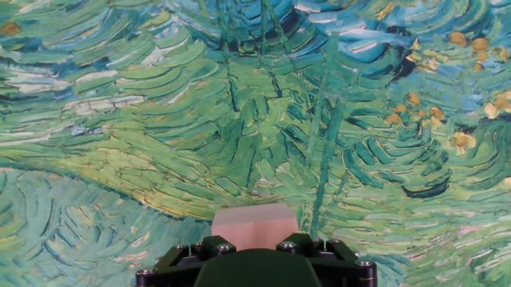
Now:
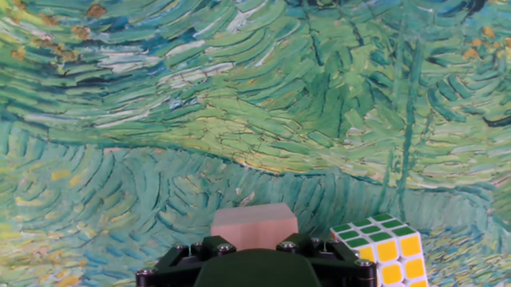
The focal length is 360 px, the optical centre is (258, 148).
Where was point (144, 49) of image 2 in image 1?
[54, 72]
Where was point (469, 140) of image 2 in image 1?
[385, 208]
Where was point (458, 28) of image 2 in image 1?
[382, 91]
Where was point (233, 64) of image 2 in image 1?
[144, 99]
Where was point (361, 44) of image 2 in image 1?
[279, 95]
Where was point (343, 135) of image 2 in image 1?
[252, 186]
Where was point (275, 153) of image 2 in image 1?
[177, 195]
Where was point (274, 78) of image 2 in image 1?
[186, 118]
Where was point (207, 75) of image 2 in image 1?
[115, 106]
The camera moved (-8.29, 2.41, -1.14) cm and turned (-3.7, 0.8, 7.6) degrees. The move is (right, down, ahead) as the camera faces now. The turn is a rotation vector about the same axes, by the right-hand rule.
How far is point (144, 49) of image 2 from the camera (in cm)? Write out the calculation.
Same point in image 1: (54, 72)
Lens distortion: small
Corrected for the turn = (54, 72) rotated by (3.7, -0.8, -7.6) degrees = (34, 75)
Parallax in x = 34 - 144 = -110 px
Pixels from centre = 34 - 258 = -224 px
Depth = (focal length · move right - pixels from centre · move ahead) / parallax = (360 · (-8.29) - (-224) · (-1.14)) / (-110) = (-2984.4 - 255.36) / (-110) = -3239.76 / (-110) = 29.5 cm
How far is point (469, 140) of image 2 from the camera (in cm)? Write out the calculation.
Same point in image 1: (385, 208)
Lens distortion: small
Corrected for the turn = (385, 208) rotated by (3.7, -0.8, -7.6) degrees = (384, 167)
Parallax in x = 384 - 469 = -85 px
Pixels from centre = 384 - 258 = 126 px
Depth = (focal length · move right - pixels from centre · move ahead) / parallax = (360 · (-8.29) - 126 · (-1.14)) / (-85) = (-2984.4 - (-143.64)) / (-85) = -2840.76 / (-85) = 33.4 cm
